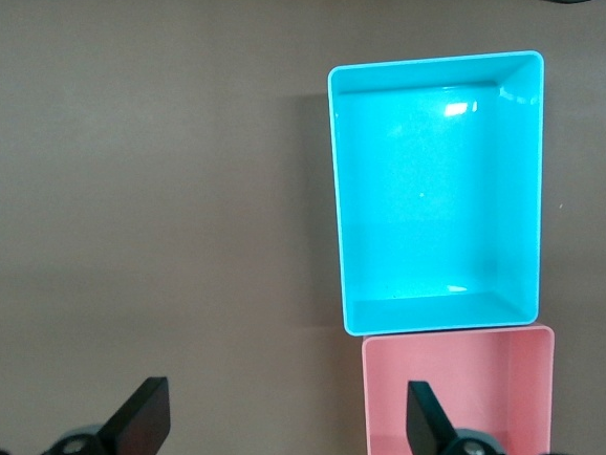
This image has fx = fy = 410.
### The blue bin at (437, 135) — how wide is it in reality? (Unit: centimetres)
25.7

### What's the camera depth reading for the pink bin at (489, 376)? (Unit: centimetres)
60.9

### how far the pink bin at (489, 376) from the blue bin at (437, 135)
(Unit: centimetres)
36.6

